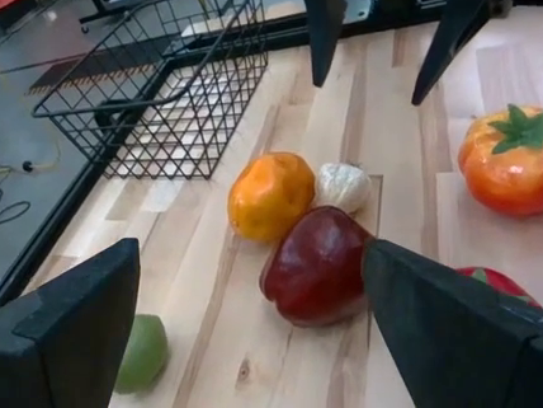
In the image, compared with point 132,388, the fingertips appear higher.
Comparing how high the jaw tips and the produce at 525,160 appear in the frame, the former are lower.
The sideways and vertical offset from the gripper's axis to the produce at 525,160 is 7.7 inches to the right and 0.9 inches down.
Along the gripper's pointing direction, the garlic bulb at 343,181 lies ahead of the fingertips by 8.8 inches.
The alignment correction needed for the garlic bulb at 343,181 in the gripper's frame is 3.7 inches to the right and 2.3 inches down.
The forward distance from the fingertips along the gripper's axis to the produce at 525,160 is 6.5 inches.
